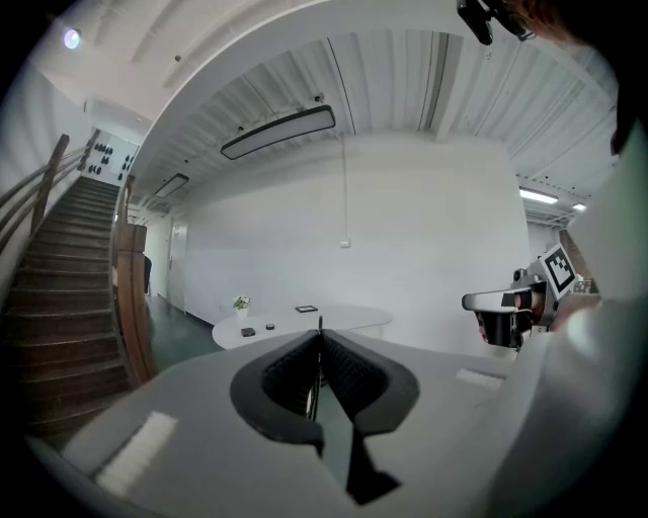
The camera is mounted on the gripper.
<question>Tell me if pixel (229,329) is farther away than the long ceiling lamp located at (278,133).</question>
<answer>no</answer>
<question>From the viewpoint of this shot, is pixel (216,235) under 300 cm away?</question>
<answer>yes</answer>
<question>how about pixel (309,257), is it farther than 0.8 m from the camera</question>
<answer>yes</answer>
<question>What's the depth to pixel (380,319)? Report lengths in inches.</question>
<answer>About 39.9 in.</answer>
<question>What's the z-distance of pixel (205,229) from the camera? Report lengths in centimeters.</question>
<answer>It's about 220.4 cm away.</answer>
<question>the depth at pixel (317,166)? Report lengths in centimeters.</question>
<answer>It's 161.2 cm away.</answer>
